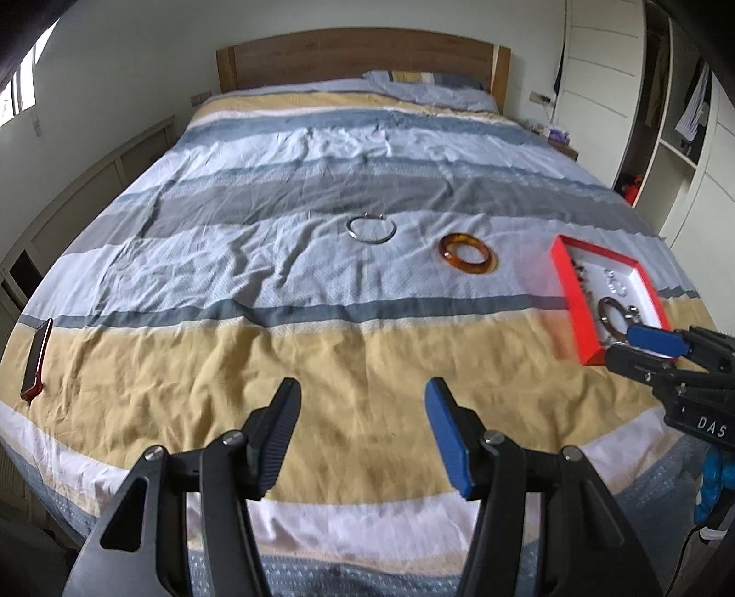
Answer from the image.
**Taking 10 centimetres as the threshold, is point x=291, y=483 beyond it from the camera? Write 1 for yes and 0 for no.**
1

**What's the z-distance of point x=207, y=400 from the camera? Reply in plain English.**
21.9 centimetres or so.

**Which one is more distant from the lens: point x=434, y=74 or point x=379, y=129? Reply in plain English.**
Farther: point x=434, y=74

**From where the camera sits, does point x=125, y=379 lie nearer than point x=424, y=116? Write 1 for yes and 0 for no.**
1

**How far is point x=345, y=266 from me, looking through this camera? Reply in plain English.**
33.4 centimetres from the camera.

